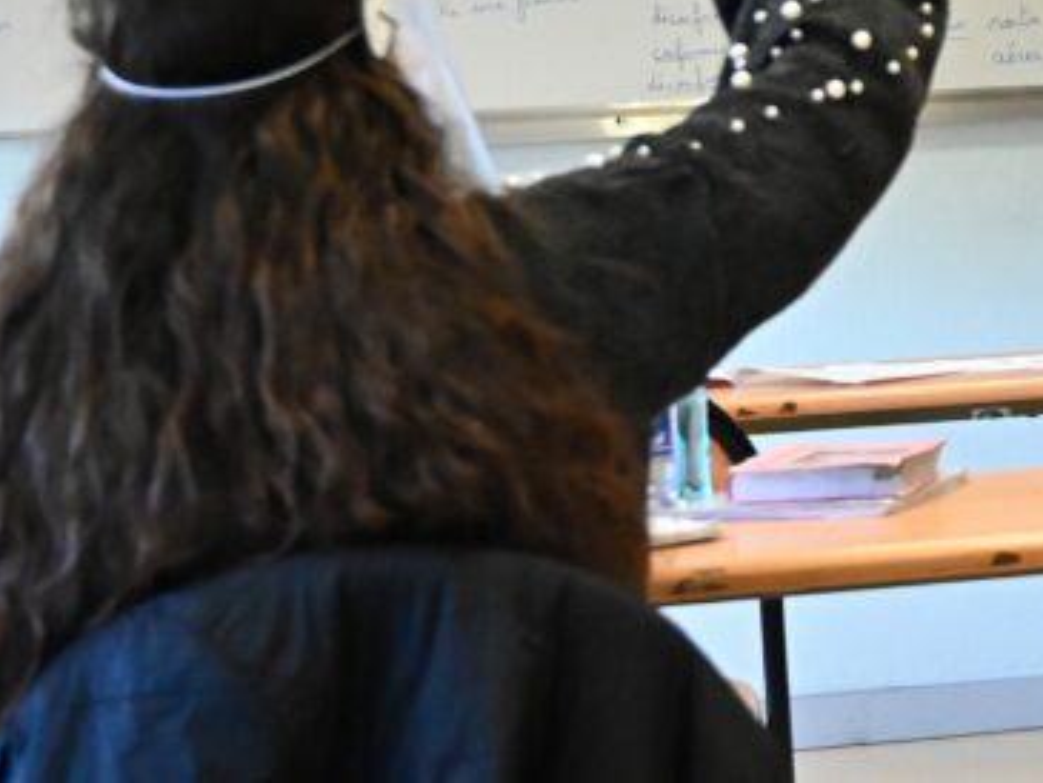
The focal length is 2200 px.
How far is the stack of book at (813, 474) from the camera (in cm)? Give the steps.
Edge pixels: (729, 484), (946, 477)
Actual size ≈ 19.4 cm
Size in the image = √((946 − 729)² + (484 − 477)²) = 217 px
Depth = focal length × actual size / size in the image = 2200 × 19.4 / 217 = 196.7 cm
